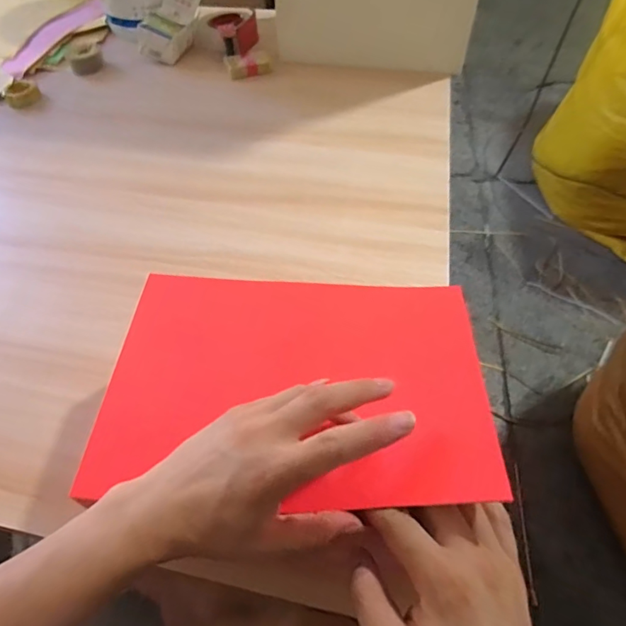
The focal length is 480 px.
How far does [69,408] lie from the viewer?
1.665 feet

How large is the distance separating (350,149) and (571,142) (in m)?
1.21

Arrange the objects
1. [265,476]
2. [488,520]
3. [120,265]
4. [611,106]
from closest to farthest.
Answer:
[265,476] < [488,520] < [120,265] < [611,106]

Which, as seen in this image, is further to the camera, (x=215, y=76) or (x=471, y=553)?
(x=215, y=76)

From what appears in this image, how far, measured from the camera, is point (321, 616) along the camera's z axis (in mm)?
409

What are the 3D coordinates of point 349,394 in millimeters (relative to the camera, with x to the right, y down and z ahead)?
(23, 52, 317)

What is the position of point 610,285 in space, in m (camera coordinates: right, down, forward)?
(0.982, -0.098, 1.665)

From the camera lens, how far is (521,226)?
1870 mm

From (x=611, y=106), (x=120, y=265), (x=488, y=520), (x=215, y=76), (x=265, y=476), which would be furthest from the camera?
(x=611, y=106)

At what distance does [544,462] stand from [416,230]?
927 millimetres

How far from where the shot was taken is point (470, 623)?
26.7cm

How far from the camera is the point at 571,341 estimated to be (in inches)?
59.83

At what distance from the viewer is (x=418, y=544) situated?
29.2 cm

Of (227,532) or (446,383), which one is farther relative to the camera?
(446,383)

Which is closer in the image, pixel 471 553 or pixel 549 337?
pixel 471 553

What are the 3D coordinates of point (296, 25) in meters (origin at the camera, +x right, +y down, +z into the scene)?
(-0.033, -0.570, 0.915)

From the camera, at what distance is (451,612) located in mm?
269

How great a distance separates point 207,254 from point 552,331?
1265 millimetres

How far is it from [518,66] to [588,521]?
211.9cm

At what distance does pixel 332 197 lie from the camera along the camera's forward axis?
714 millimetres

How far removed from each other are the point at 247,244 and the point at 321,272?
0.369 feet

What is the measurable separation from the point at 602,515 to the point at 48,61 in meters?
1.61

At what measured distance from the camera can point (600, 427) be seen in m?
1.12
